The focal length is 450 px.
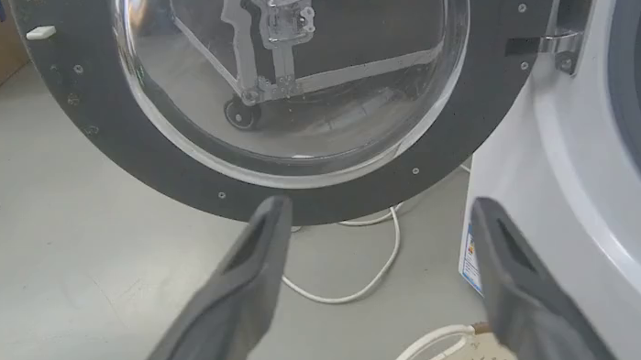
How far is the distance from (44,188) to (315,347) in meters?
0.809

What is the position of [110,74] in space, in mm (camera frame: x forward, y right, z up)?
(403, -178, 90)

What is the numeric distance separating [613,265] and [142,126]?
476 millimetres

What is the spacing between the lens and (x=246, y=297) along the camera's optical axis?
82 millimetres

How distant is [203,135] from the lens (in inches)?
15.02

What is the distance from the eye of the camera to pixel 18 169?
119.4 cm

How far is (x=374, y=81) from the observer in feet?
1.131

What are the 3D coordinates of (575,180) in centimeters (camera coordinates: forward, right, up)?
(45.5, 27.4, 0.0)

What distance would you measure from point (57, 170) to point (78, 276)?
44.4 centimetres

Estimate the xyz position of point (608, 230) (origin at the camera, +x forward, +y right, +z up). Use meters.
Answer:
(0.432, 0.298, -0.053)

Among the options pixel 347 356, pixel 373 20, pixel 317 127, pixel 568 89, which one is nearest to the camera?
pixel 373 20

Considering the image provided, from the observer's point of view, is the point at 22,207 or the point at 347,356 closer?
the point at 347,356

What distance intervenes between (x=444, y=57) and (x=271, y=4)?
13.1 cm

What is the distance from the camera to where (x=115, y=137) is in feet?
1.431

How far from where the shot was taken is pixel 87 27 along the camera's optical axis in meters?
0.382

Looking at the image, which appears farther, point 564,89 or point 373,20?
point 564,89

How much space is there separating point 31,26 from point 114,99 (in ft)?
0.265

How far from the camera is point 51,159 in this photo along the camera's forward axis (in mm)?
1222

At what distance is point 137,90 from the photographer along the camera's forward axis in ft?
1.223

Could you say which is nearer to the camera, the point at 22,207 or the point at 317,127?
the point at 317,127

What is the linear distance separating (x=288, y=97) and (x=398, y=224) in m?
0.561

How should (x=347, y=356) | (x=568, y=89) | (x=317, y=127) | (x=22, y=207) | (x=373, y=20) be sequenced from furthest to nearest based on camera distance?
1. (x=22, y=207)
2. (x=347, y=356)
3. (x=568, y=89)
4. (x=317, y=127)
5. (x=373, y=20)

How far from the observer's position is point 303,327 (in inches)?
27.44
